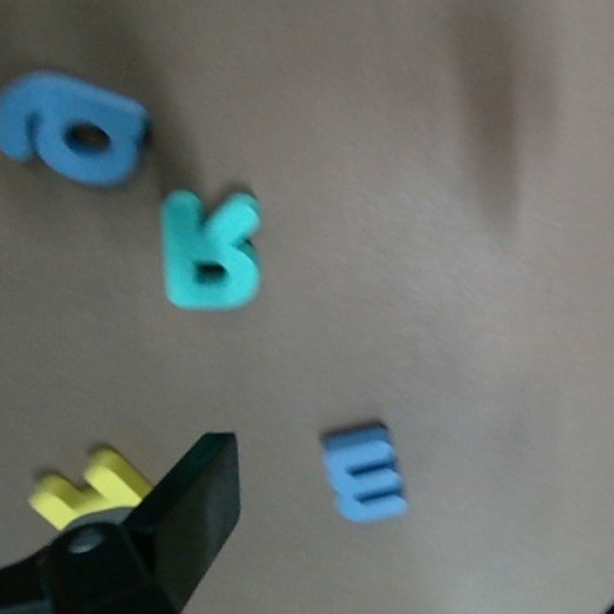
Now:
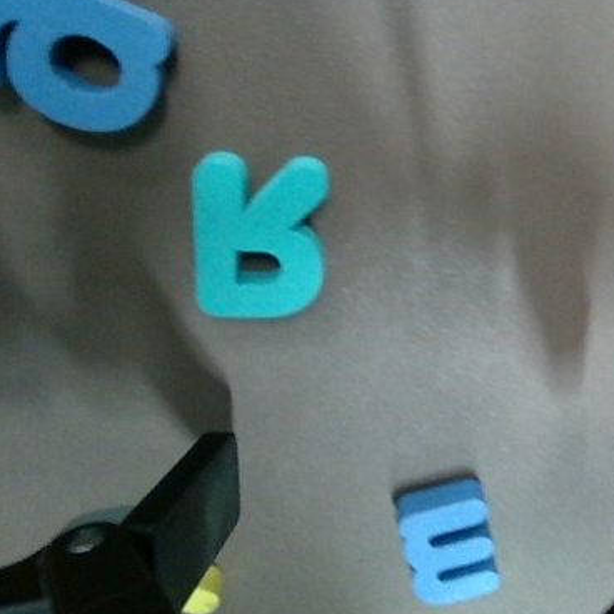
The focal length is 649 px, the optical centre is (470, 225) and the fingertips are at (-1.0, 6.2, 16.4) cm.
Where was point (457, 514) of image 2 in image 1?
[371, 453]
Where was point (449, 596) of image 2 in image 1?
[366, 515]
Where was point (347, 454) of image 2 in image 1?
[284, 407]
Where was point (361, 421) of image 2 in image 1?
[295, 380]
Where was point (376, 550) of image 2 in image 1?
[307, 478]
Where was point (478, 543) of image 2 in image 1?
[388, 475]
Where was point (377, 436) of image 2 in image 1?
[307, 392]
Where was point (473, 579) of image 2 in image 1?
[384, 503]
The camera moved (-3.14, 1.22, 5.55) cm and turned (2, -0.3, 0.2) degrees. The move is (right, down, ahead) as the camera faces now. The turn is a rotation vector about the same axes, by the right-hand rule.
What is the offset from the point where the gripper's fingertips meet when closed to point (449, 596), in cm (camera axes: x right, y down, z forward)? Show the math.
In image 1: (366, 515)
Lens distortion: small
With the camera's turn undone = (366, 515) rotated by (-2, 0.3, -0.2) degrees = (369, 543)
Parallax in x = 369 − 449 = -80 px
Pixels from centre = 369 − 470 = -101 px
Depth = (focal length × move right − pixels from centre × move ahead) ÷ parallax = (649 × (-3.14) − (-101) × 5.55) ÷ (-80) = (-2037.86 − (-560.55)) ÷ (-80) = -1477.31 ÷ (-80) = 18.5 cm
Right of the camera = (x − centre x) × depth ÷ focal length = (449 − 470) × 18.5 ÷ 649 = -0.6 cm
Down from the camera = (y − centre y) × depth ÷ focal length = (596 − 225) × 18.5 ÷ 649 = 10.6 cm
From the fingertips = (right, down, depth) − fingertips = (-0.6, 10.6, 18.5) − (-1.0, 6.2, 16.4) = (0.4, 4.4, 2.1) cm
If I closed now, would that point be between the fingertips? no
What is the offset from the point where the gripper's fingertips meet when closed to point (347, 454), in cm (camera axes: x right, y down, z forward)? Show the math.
In image 1: (284, 407)
Lens distortion: small
With the camera's turn undone = (284, 407) rotated by (-2, 0.3, -0.2) degrees = (286, 432)
Parallax in x = 286 − 347 = -61 px
Pixels from centre = 286 − 470 = -184 px
Depth = (focal length × move right − pixels from centre × move ahead) ÷ parallax = (649 × (-3.14) − (-184) × 5.55) ÷ (-61) = (-2037.86 − (-1021.2)) ÷ (-61) = -1016.66 ÷ (-61) = 16.7 cm
Right of the camera = (x − centre x) × depth ÷ focal length = (347 − 470) × 16.7 ÷ 649 = -3.2 cm
Down from the camera = (y − centre y) × depth ÷ focal length = (454 − 225) × 16.7 ÷ 649 = 5.9 cm
From the fingertips = (right, down, depth) − fingertips = (-3.2, 5.9, 16.7) − (-1.0, 6.2, 16.4) = (-2.2, -0.3, 0.3) cm
If I closed now, would that point be between the fingertips? maybe
